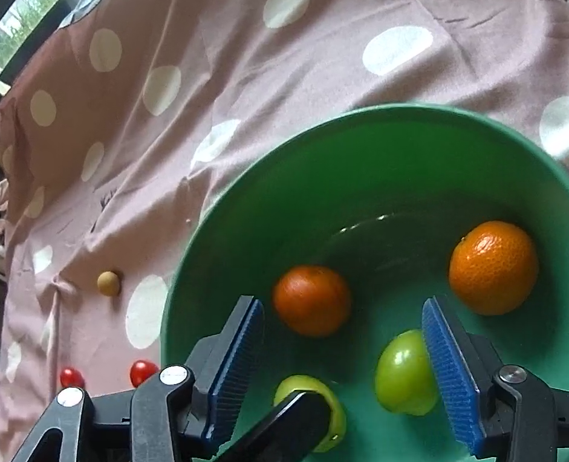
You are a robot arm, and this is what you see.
In this image, the depth of pixel <497, 190> is roughly 15.9 cm.
Pixel <121, 49> is at a depth of 49.6 cm.
Looking at pixel <436, 226> and pixel <421, 84>, what sits nearer the lens is pixel <436, 226>.
Pixel <561, 135> lies at roughly 18.5 cm from the camera.
The distance separating pixel <243, 130> and pixel <253, 7> is roughly 19.4 cm.
The distance from the camera to pixel <253, 7> is 40.8 cm.
